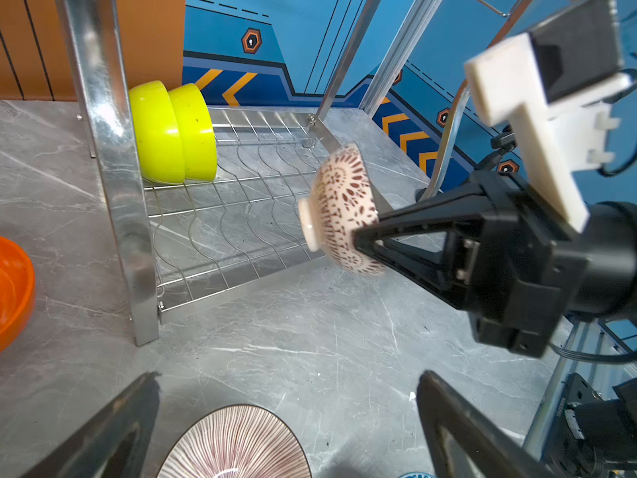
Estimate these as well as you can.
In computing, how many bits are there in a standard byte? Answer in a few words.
Eight bits

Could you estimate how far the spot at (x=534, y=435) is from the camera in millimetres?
395 mm

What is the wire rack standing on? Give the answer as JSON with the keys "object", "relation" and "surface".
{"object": "wire rack", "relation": "on", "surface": "grey marbled surface"}

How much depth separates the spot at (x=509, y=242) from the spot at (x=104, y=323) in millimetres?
90 mm

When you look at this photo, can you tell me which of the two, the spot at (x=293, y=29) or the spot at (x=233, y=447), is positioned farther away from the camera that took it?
The spot at (x=293, y=29)

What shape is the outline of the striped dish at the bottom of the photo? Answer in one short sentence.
Its visible outline is round.

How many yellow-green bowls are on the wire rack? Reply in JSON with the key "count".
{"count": 2}

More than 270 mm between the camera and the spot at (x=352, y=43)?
Yes

